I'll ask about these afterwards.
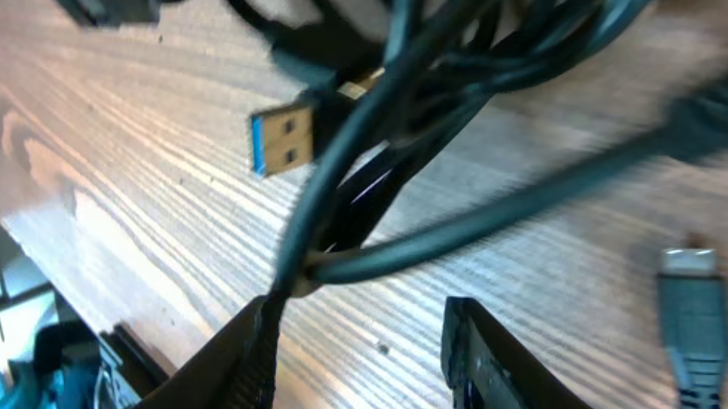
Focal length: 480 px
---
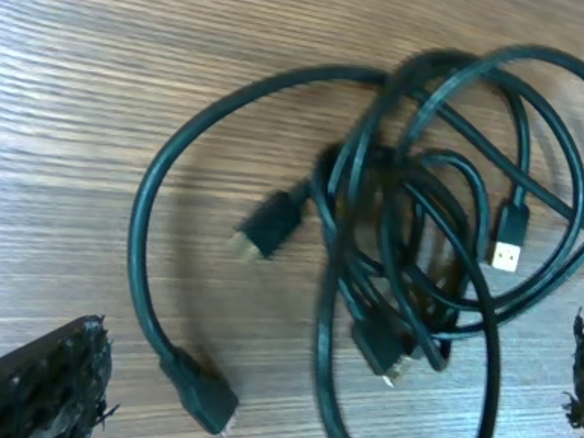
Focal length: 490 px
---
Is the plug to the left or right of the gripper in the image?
Right
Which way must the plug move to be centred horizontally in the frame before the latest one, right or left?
Left
